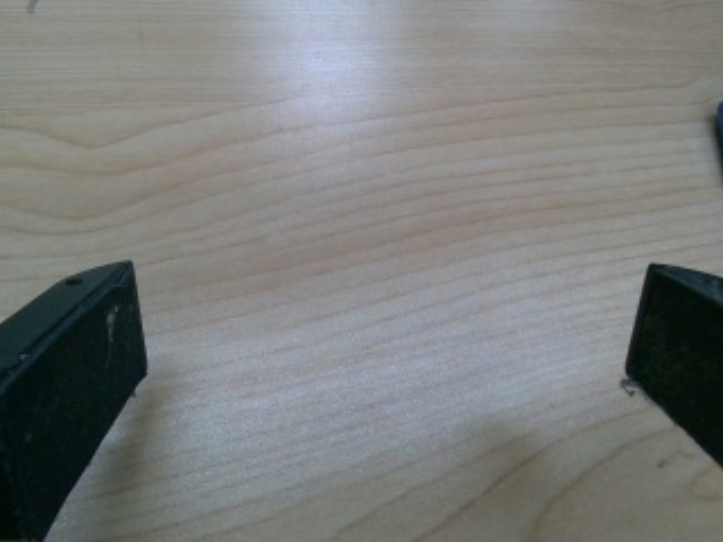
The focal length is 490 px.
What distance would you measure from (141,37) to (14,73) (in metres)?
0.040

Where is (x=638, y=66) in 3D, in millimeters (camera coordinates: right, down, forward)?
(110, -81, 200)

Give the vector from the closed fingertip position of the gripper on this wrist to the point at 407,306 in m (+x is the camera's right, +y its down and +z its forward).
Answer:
(0.007, 0.002, 0.008)

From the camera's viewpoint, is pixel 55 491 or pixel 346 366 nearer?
pixel 55 491

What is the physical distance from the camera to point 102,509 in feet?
0.282

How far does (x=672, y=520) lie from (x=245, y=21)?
0.620ft

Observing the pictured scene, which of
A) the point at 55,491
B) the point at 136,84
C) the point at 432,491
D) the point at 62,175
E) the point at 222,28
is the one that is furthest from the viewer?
the point at 222,28

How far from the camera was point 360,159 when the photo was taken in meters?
0.145

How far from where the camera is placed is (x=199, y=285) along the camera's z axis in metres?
0.113

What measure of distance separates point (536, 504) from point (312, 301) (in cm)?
6.4

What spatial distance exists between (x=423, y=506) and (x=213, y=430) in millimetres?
44

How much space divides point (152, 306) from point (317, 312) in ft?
0.124

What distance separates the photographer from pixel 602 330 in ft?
0.417

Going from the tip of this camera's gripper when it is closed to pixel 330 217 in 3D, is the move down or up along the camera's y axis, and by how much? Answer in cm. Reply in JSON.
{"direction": "up", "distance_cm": 2.1}

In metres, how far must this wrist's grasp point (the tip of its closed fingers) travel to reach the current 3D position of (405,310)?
0.010

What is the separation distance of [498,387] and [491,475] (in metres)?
0.020

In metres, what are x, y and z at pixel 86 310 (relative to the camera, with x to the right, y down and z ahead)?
(-0.038, 0.005, 0.065)

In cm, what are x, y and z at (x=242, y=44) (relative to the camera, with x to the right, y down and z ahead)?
(-4.1, -7.8, 16.5)

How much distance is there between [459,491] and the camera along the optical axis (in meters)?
0.099

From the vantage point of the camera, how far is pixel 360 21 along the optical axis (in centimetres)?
18.4

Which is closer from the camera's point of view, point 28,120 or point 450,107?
point 28,120

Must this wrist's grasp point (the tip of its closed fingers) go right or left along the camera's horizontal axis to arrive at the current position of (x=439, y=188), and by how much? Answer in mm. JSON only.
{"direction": "right", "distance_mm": 19}

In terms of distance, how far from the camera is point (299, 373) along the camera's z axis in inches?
4.19

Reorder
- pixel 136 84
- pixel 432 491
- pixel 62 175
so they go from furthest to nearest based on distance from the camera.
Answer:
pixel 136 84 → pixel 62 175 → pixel 432 491

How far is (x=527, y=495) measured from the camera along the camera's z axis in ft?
0.333

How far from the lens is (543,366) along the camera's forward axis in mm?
118
